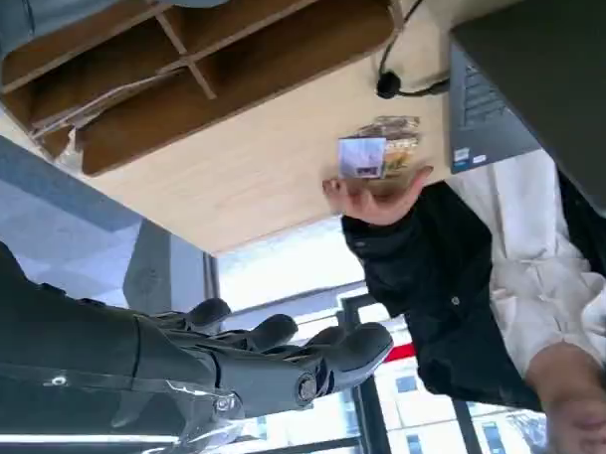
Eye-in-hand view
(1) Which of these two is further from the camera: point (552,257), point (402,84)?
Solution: Point (552,257)
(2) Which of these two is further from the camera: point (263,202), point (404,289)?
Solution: Point (404,289)
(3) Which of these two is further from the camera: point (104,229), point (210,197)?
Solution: Point (104,229)
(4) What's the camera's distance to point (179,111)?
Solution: About 9.5 inches
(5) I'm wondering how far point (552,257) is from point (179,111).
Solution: About 33.3 inches
